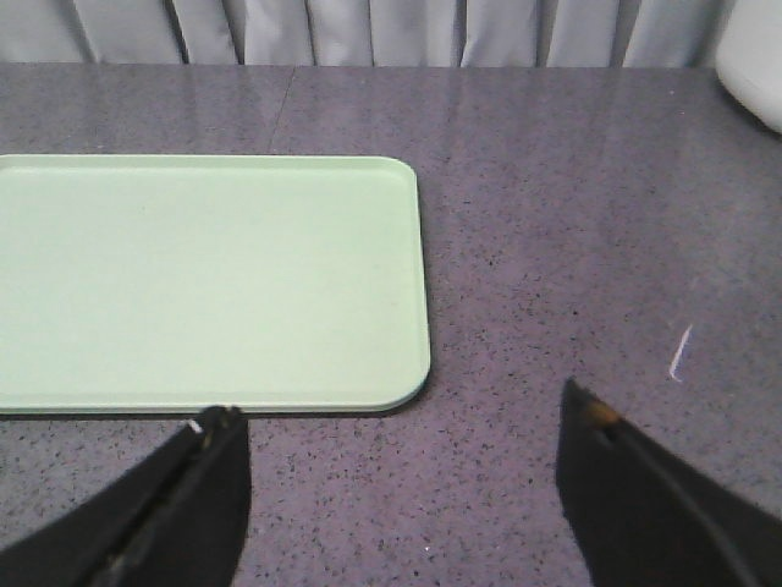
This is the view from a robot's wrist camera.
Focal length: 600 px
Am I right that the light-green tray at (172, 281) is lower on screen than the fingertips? no
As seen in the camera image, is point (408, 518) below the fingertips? yes
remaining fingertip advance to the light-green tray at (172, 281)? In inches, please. 11
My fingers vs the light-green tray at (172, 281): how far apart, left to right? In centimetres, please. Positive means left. 15
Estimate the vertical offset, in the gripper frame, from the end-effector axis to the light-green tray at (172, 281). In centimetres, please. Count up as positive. -7
